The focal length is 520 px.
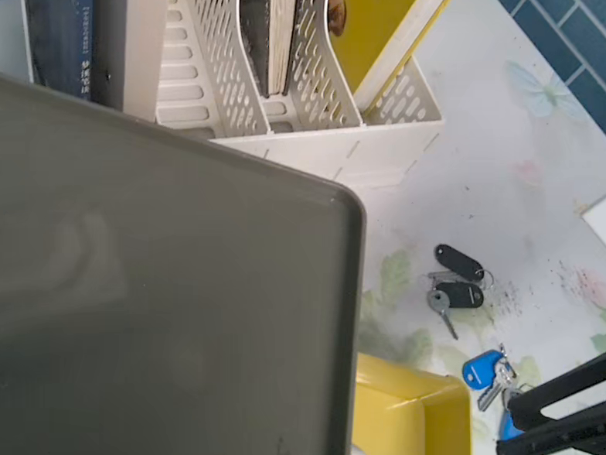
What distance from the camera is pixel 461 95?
0.621m

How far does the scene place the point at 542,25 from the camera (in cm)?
74.7

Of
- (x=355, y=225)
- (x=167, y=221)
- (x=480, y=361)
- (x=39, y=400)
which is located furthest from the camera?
(x=480, y=361)

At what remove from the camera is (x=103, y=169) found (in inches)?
7.58

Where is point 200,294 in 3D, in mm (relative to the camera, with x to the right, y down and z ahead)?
(-38, 23, 185)

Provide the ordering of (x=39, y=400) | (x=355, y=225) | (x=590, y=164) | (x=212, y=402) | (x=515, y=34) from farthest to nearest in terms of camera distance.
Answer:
(x=515, y=34), (x=590, y=164), (x=355, y=225), (x=212, y=402), (x=39, y=400)

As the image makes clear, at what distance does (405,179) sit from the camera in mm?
533

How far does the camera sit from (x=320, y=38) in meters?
0.459

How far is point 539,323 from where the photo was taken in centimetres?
51.1

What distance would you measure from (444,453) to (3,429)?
0.323 m

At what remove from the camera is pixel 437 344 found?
0.464 meters

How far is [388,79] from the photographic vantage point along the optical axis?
1.631 feet

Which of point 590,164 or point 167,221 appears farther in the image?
point 590,164

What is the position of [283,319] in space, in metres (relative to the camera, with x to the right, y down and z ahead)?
(-0.009, 0.032, 0.192)

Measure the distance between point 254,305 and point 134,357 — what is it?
4.6cm

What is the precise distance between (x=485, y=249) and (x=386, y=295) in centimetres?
12.7

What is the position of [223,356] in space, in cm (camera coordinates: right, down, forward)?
(-2.8, 4.1, 17.8)

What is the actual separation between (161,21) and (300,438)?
0.212 meters

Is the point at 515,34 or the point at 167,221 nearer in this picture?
the point at 167,221

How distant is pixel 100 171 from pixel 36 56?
25.1 cm

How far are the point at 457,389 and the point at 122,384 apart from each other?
0.940ft

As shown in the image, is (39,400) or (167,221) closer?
(39,400)

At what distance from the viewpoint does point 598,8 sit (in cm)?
68.6
